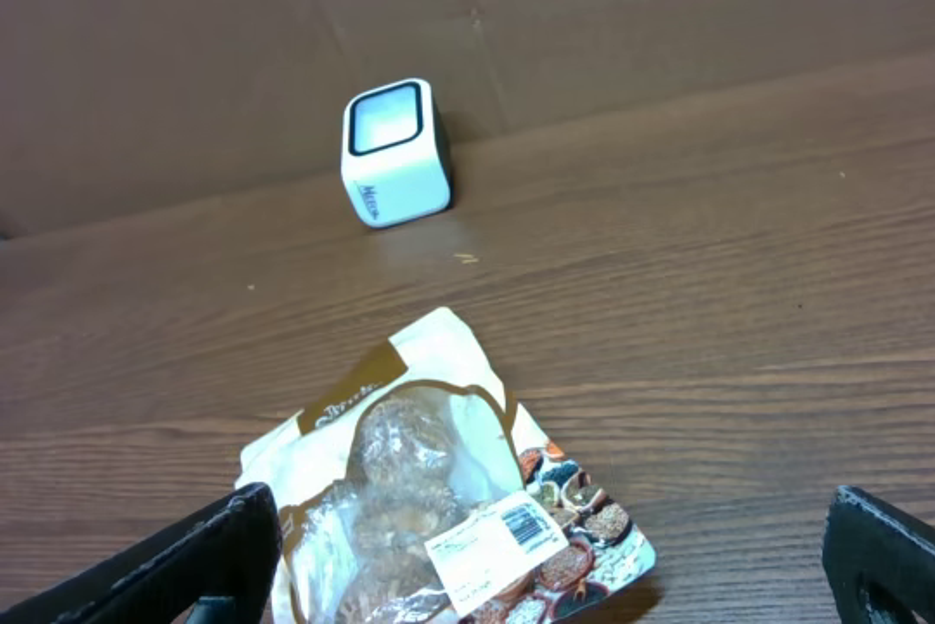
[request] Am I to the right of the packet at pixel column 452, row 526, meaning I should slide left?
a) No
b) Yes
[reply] b
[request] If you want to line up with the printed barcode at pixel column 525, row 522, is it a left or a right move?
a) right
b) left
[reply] b
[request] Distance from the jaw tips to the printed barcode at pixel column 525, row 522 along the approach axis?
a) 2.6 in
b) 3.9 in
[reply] b
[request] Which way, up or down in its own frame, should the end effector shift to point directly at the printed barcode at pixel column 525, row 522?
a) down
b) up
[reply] a
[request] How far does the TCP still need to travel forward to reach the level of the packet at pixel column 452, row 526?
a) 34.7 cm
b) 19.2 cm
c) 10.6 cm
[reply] c
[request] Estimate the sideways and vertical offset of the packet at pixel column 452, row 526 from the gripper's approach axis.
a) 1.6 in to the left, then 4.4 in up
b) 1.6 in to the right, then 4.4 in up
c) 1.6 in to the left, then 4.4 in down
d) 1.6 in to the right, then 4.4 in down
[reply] c
